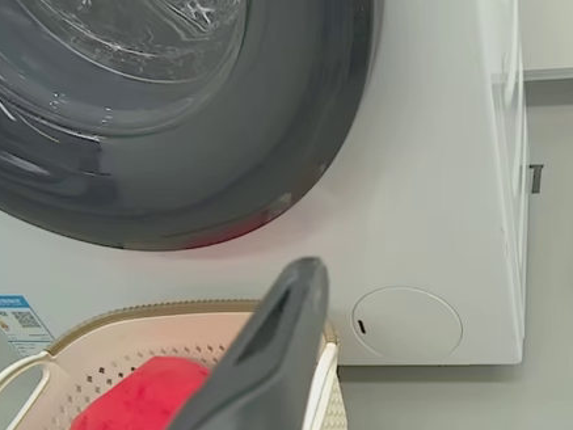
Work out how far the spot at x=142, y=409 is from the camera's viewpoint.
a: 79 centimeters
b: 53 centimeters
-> b
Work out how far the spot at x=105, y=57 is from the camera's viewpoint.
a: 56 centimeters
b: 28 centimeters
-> a
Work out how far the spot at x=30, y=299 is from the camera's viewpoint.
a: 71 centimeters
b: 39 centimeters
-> a
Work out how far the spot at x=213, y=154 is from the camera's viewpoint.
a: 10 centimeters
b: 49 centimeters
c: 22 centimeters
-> b
